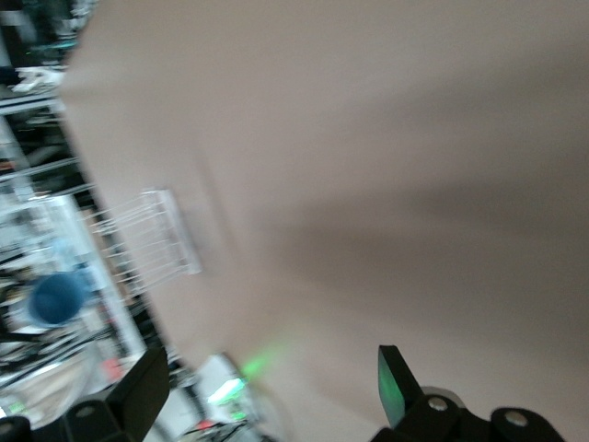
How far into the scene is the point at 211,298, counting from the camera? Maybe 94.8 centimeters.
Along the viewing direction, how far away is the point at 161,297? It's roughly 138.5 centimeters from the lens.
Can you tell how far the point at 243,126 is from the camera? Estimated at 52.9 centimeters.
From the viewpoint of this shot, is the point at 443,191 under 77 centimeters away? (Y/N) Y
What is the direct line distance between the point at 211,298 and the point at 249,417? Best guess: 41.3 centimeters.
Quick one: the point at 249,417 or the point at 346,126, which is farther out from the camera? I'd go with the point at 249,417.
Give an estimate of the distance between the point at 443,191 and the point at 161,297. They're about 128.6 centimeters apart.
